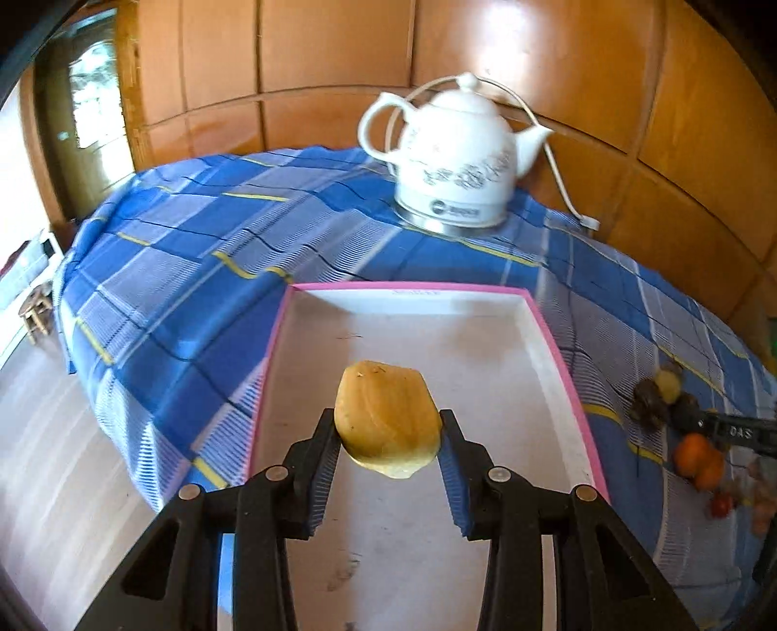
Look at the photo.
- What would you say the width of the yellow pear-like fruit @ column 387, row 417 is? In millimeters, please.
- approx. 39 millimeters
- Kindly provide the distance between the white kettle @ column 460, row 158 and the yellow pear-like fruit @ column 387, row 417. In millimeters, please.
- approx. 285 millimeters
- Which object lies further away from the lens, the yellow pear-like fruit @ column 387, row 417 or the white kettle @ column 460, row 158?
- the white kettle
